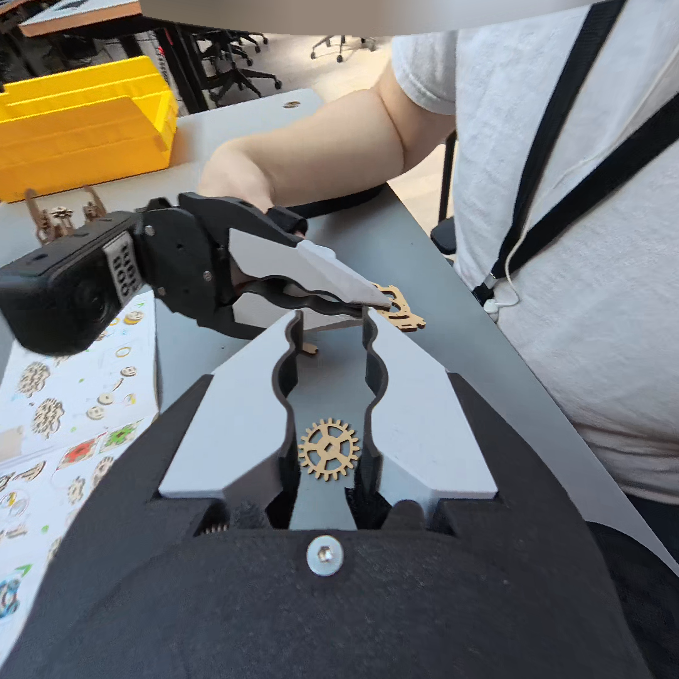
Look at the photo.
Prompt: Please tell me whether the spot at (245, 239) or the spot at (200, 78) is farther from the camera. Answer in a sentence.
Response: The spot at (200, 78) is more distant.

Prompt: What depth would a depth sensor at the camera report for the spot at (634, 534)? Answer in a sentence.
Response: I'd estimate 18.0 cm.

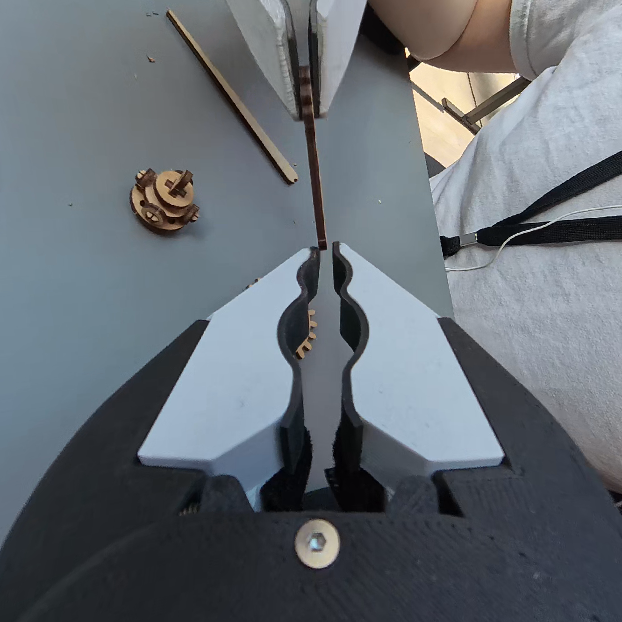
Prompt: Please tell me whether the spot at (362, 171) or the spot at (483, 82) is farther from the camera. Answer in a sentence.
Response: The spot at (483, 82) is more distant.

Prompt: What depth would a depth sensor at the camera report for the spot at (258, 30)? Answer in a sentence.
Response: I'd estimate 10.6 cm.

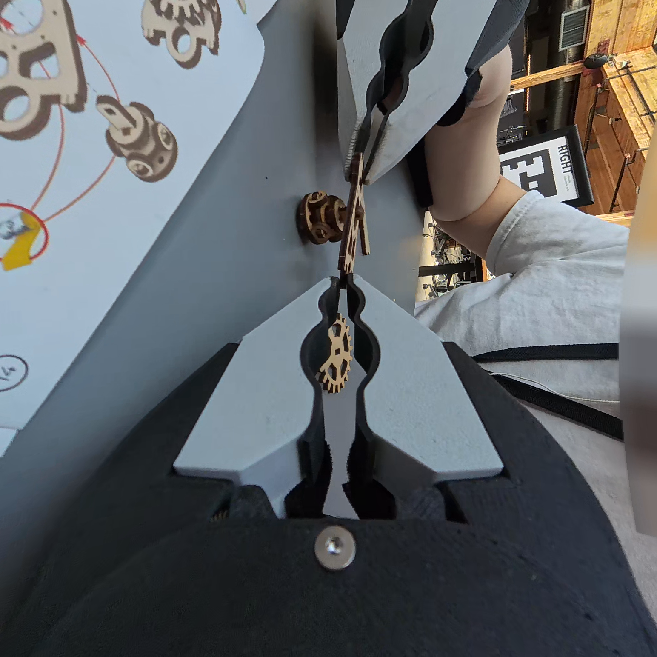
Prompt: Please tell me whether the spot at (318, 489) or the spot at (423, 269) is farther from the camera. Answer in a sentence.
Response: The spot at (423, 269) is more distant.

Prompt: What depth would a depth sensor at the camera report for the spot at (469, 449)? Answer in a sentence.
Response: I'd estimate 6.8 cm.

